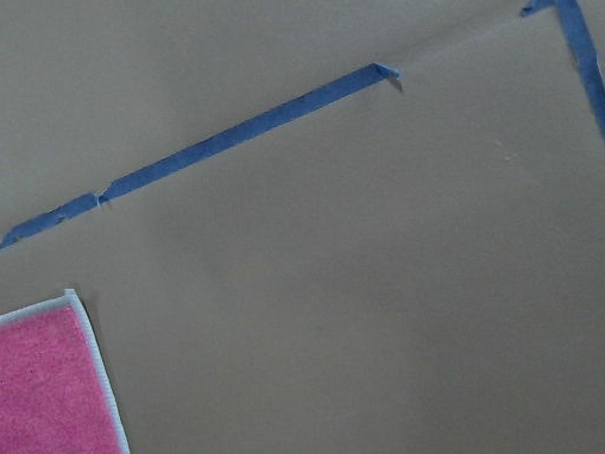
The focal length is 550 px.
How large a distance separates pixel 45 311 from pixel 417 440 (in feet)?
0.764

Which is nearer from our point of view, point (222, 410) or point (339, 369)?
point (339, 369)

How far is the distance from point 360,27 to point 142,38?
130mm

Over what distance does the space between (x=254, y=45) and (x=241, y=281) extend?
0.422ft

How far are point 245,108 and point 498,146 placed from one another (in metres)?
0.135

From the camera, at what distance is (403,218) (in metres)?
0.275

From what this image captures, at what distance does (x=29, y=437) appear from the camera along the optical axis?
1.142 feet

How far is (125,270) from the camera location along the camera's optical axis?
32.8 cm

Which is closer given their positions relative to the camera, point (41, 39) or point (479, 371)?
point (479, 371)

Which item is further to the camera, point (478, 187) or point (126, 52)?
point (126, 52)

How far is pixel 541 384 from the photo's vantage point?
0.254 metres

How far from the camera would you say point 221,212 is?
1.010 ft

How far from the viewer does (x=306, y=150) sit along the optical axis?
29.2 centimetres

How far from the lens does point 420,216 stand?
0.272 meters

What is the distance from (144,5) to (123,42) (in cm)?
2.5

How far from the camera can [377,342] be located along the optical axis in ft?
0.918

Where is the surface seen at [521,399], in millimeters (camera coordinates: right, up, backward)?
(104, -82, -257)

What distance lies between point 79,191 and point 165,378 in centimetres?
12.4

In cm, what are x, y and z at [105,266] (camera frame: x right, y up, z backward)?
(-11.8, -2.4, -33.3)

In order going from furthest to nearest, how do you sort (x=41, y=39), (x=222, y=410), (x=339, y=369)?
(x=41, y=39) > (x=222, y=410) > (x=339, y=369)

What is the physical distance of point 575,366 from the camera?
0.249 m

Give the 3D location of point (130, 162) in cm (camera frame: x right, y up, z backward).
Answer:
(-10.1, 3.8, -32.7)

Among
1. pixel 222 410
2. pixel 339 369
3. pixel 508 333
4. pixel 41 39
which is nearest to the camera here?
pixel 508 333
